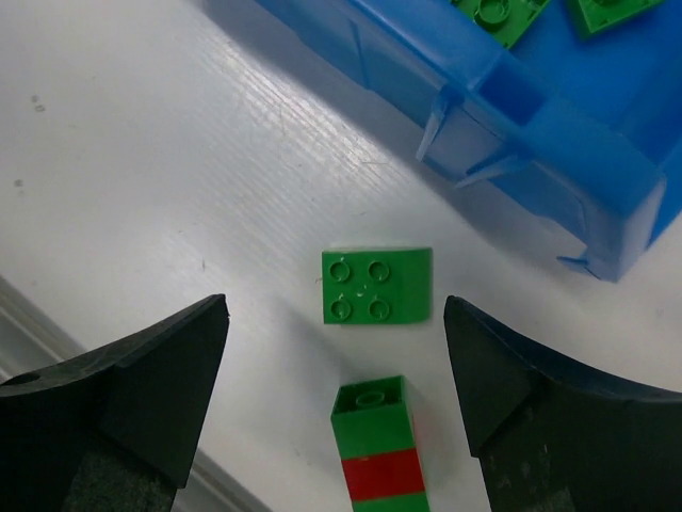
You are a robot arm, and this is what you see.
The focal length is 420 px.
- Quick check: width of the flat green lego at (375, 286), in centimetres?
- 3.1 centimetres, roughly.
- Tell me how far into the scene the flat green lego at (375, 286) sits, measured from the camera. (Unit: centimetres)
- That's 17.6 centimetres.
